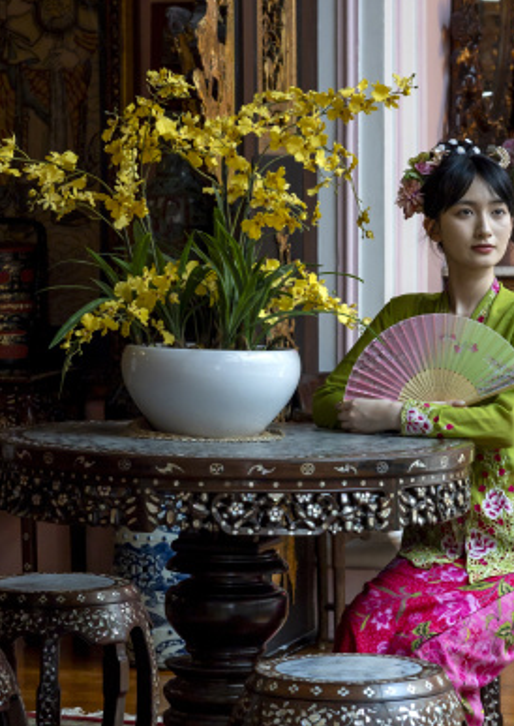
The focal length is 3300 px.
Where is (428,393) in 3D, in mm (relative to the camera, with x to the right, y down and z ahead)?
(310, 54, 5945)

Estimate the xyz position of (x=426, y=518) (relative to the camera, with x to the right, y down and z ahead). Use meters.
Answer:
(0.27, 0.25, 5.25)

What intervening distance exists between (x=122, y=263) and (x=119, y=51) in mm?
3869

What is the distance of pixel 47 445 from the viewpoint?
5.36m

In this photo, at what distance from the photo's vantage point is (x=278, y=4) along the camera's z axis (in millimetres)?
9006

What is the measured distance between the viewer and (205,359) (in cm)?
554

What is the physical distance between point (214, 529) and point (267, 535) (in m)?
0.43

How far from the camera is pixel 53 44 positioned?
9767 mm

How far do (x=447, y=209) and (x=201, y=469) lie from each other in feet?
4.12

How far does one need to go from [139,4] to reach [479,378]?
13.1ft

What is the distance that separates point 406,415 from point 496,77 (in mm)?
5708

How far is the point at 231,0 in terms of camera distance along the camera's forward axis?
338 inches

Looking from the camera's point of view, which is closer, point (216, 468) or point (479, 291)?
point (216, 468)

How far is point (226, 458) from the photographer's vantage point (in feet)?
16.7

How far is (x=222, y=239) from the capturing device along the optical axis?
18.9 feet

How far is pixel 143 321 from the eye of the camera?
5.75 m

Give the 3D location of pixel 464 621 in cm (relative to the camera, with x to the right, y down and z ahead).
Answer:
(37, 46, 592)

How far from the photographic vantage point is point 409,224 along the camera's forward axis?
32.3ft

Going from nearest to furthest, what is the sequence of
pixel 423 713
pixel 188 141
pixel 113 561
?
pixel 423 713 → pixel 188 141 → pixel 113 561

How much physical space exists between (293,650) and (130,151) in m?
3.17

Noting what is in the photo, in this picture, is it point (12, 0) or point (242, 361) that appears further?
point (12, 0)

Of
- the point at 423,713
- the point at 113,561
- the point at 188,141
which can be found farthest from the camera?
the point at 113,561

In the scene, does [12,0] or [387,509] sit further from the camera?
[12,0]
